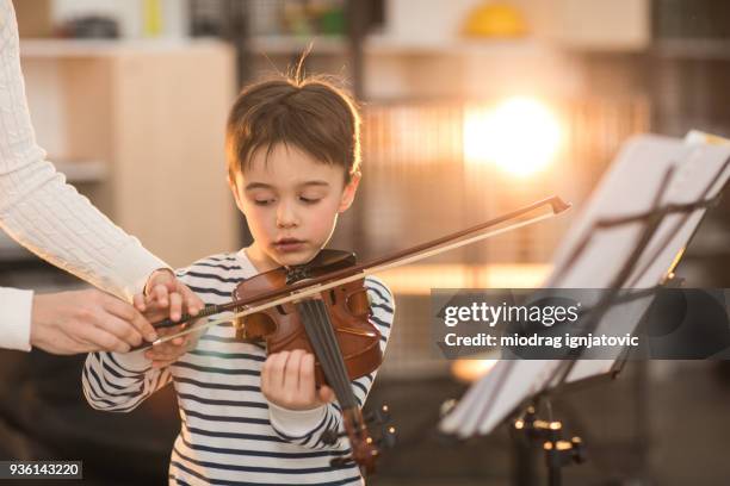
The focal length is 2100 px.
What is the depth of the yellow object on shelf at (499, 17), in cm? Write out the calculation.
Endpoints: (463, 25), (527, 24)
Actual span ≈ 16.6 cm
Span in pixels = √((527 − 463)² + (25 − 24)²) = 64 px
Distance = focal length × actual span / span in pixels = 2100 × 16.6 / 64 = 544.7 cm
